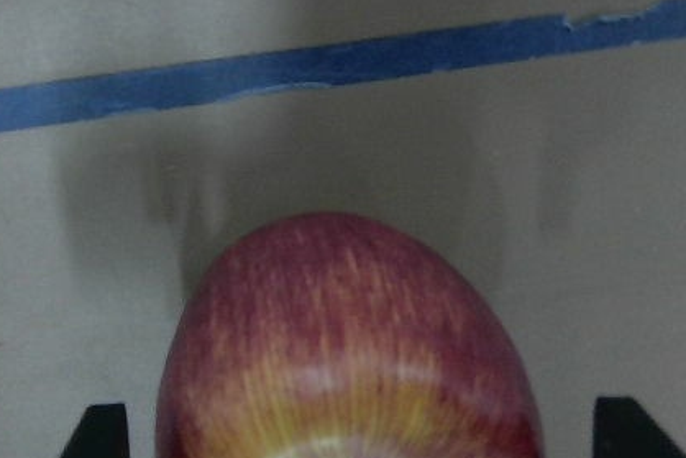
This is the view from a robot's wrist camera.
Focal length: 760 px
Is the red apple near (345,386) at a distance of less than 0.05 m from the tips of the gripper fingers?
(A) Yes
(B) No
A
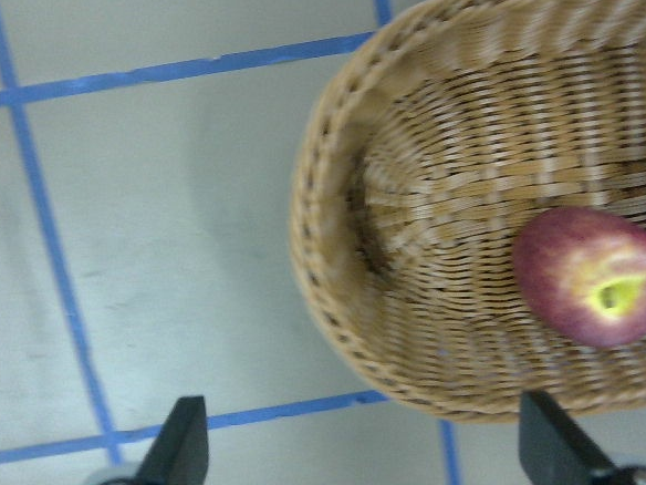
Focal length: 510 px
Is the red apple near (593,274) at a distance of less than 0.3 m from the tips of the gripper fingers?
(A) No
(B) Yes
B
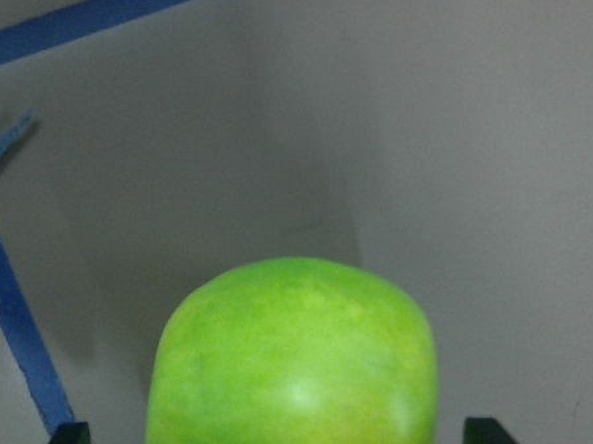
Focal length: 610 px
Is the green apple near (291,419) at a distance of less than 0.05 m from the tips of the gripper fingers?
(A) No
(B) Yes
B
